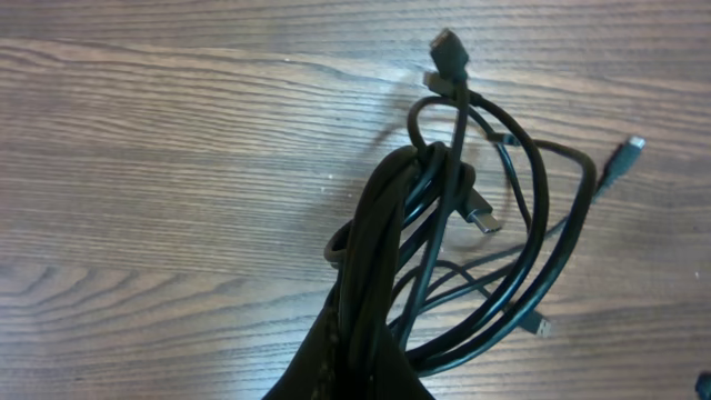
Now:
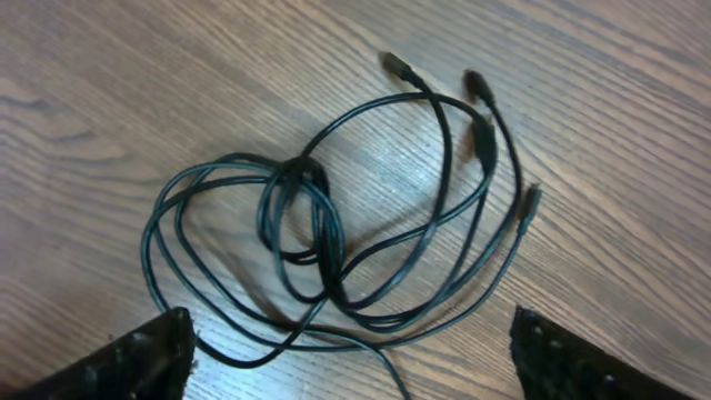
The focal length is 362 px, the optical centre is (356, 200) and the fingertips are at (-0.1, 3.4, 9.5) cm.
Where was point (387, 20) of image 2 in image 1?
[239, 28]
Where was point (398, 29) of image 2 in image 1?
[253, 30]
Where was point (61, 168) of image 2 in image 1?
[44, 311]
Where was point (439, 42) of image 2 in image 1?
[296, 20]
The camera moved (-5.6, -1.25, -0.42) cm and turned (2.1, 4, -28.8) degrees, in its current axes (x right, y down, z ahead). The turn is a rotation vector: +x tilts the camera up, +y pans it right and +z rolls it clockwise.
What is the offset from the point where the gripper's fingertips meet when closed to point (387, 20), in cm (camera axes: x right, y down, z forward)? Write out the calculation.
Same point in image 1: (239, 28)
Lens distortion: small
Without the rotation = (239, 28) rotated by (-2.1, -4, 28.8) degrees = (309, 0)
Parallax in x = 309 - 387 = -78 px
Pixels from centre = 309 - 356 = -47 px
Depth = (focal length · move right - pixels from centre · move ahead) / parallax = (362 · (-5.6) - (-47) · (-0.42)) / (-78) = (-2027.2 - 19.74) / (-78) = -2046.94 / (-78) = 26.2 cm
Right of the camera = (x - centre x) · depth / focal length = (387 - 356) · 26.2 / 362 = 2.2 cm
Down from the camera = (y - centre y) · depth / focal length = (20 - 200) · 26.2 / 362 = -13.0 cm
From the fingertips = (right, down, depth) - fingertips = (2.2, -13.0, 26.2) - (-0.1, 3.4, 9.5) = (2.3, -16.4, 16.7) cm
Between the fingers? no
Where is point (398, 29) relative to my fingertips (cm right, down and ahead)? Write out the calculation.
Same point in image 1: (253, 30)
Lens distortion: small
Without the rotation = (253, 30) rotated by (-2.1, -4, 28.8) degrees = (320, 9)
Parallax in x = 320 - 398 = -78 px
Pixels from centre = 320 - 356 = -36 px
Depth = (focal length · move right - pixels from centre · move ahead) / parallax = (362 · (-5.6) - (-36) · (-0.42)) / (-78) = (-2027.2 - 15.12) / (-78) = -2042.32 / (-78) = 26.2 cm
Right of the camera = (x - centre x) · depth / focal length = (398 - 356) · 26.2 / 362 = 3.0 cm
Down from the camera = (y - centre y) · depth / focal length = (29 - 200) · 26.2 / 362 = -12.4 cm
From the fingertips = (right, down, depth) - fingertips = (3.0, -12.4, 26.2) - (-0.1, 3.4, 9.5) = (3.1, -15.8, 16.7) cm
Between the fingers? no
